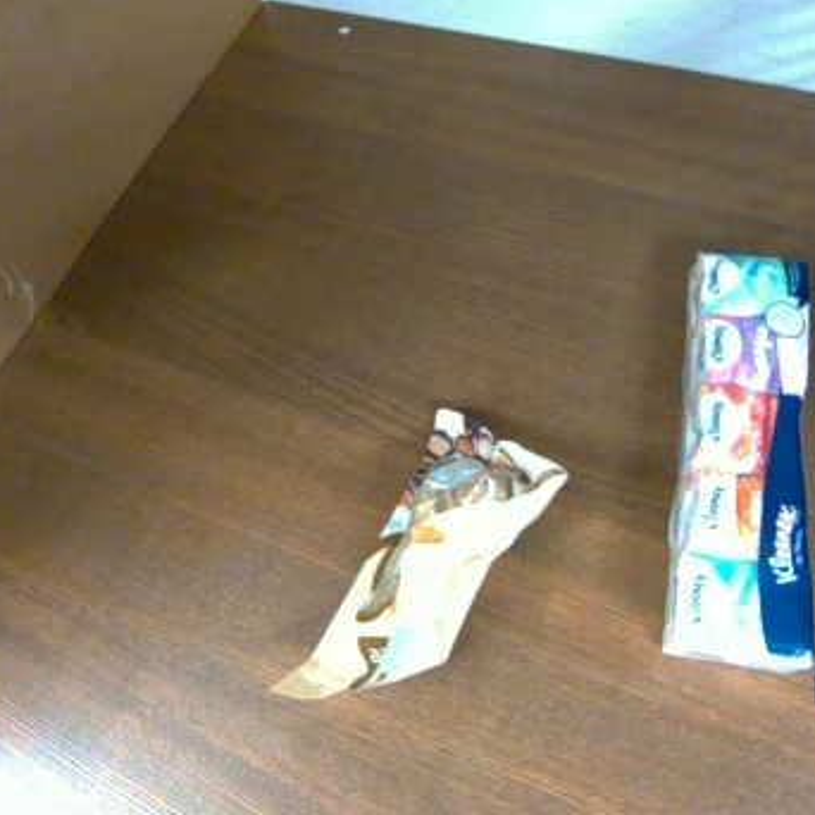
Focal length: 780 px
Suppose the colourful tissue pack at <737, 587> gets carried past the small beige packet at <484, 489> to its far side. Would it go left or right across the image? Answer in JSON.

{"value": "left"}

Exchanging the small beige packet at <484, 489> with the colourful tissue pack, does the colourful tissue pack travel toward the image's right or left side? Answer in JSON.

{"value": "left"}

